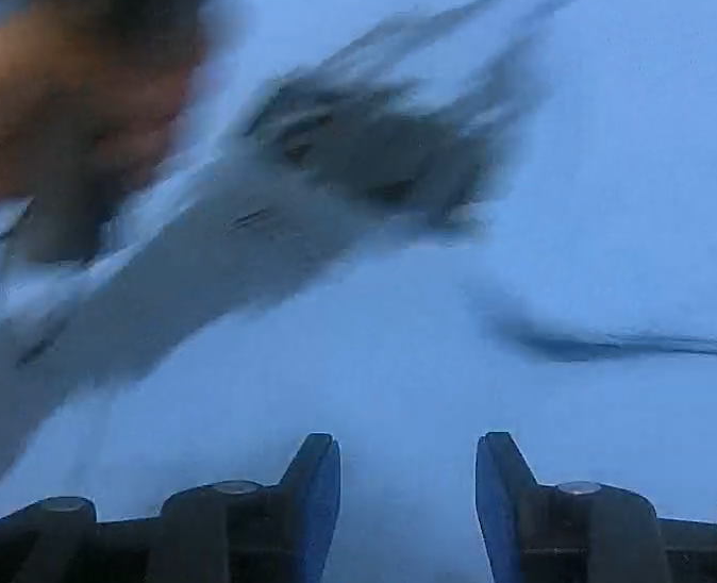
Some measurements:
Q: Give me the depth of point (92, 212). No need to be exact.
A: Point (92, 212) is at a depth of 27 cm.
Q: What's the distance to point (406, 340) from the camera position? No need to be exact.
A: Point (406, 340) has a depth from the camera of 23 cm.
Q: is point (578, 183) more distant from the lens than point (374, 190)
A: No
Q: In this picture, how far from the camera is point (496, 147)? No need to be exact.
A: In this image, the depth of point (496, 147) is roughly 25 cm.
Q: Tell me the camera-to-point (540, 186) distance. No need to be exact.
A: From the lens, point (540, 186) is about 23 cm away.
